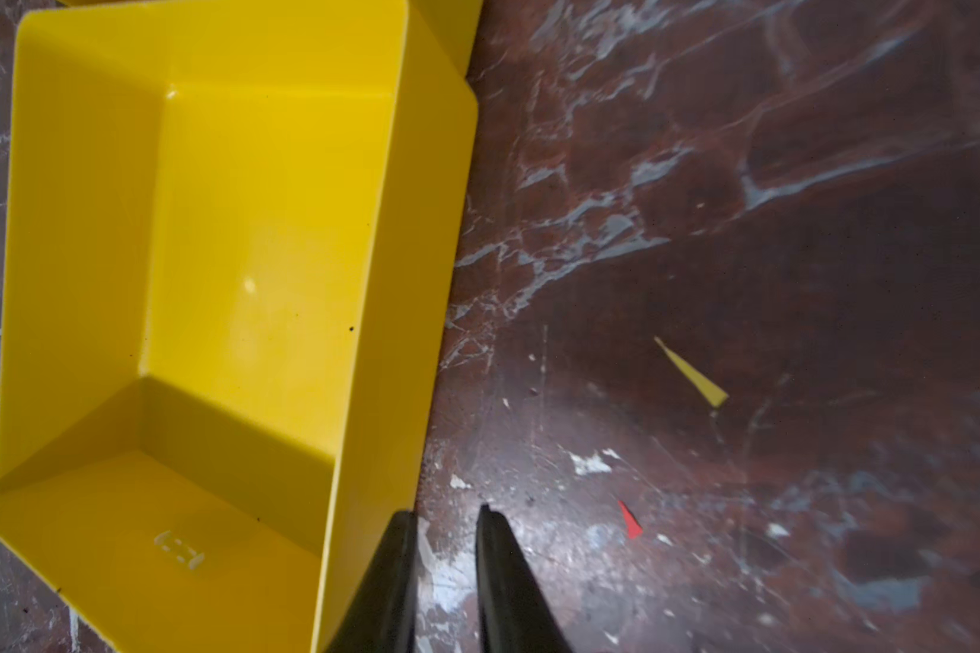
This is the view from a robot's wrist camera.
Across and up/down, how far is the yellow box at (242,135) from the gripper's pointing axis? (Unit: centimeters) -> left by 9.8cm and up by 6.8cm
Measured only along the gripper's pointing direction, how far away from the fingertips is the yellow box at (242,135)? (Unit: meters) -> about 0.139m
